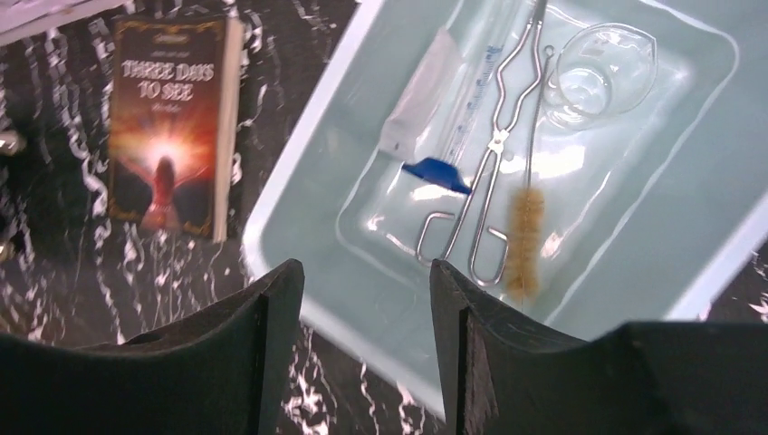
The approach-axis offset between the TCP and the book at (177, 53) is 0.287 meters.
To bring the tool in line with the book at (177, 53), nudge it left.
